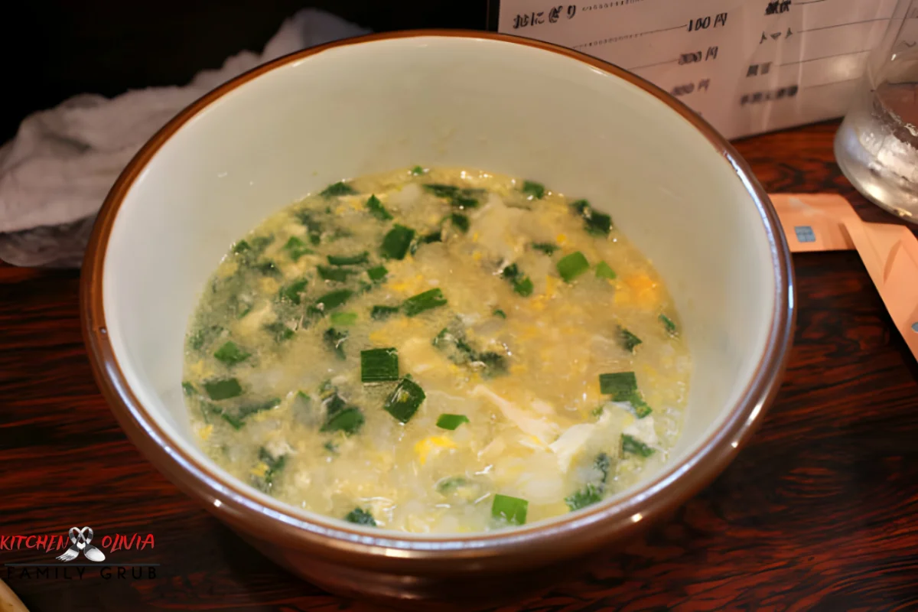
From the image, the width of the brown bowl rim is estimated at 15.2 centimeters.
